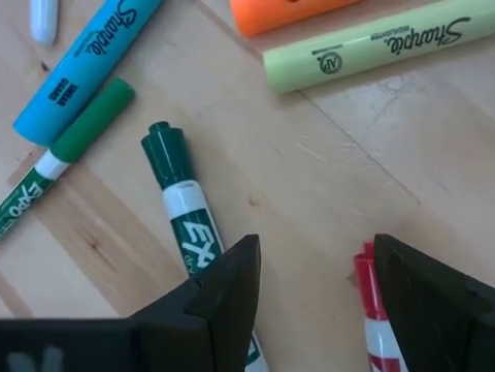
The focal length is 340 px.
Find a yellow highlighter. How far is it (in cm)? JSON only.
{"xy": [433, 27], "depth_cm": 12.1}
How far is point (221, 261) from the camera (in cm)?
8.4
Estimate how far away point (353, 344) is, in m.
0.138
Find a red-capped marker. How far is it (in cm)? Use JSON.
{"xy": [385, 355], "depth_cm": 12.0}
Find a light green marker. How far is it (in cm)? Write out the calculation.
Location: (108, 104)
Endpoints: (28, 172), (46, 188)
Span in pixels = sqrt((46 - 28)^2 + (188 - 172)^2) = 24 px
Actual span ≈ 1.1 cm
Distance = focal length * actual span / span in pixels = 340 * 1.1 / 24 = 15.6 cm
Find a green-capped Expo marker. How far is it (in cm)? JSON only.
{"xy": [163, 144], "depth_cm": 13.8}
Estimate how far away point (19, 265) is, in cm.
16.7
